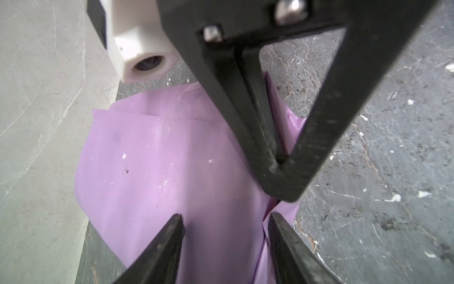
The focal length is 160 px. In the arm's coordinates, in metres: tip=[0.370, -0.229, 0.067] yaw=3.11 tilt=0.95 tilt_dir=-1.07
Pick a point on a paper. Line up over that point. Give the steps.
Paper: pixel (152, 159)
Spot straight below the gripper: (225, 226)
Error right in the picture: about -0.056 m
Error up in the picture: about 0.040 m
Picture right, in the arm's axes = (cos(yaw), sin(yaw)) = (cos(3.11), sin(3.11)) = (-1.000, 0.032)
Picture up, in the arm's axes = (-sin(yaw), cos(yaw)) = (-0.032, -1.000)
Move = error right * picture right + error up * picture up = -0.056 * (-1.000, 0.032) + 0.040 * (-0.032, -1.000) = (0.055, -0.042) m
New position = tip + move = (0.370, -0.229) + (0.055, -0.042) = (0.425, -0.271) m
Distance to move = sqrt(0.055^2 + (-0.042)^2) = 0.069 m
Already lined up (within 0.02 m)? 0.069 >= 0.02, so no
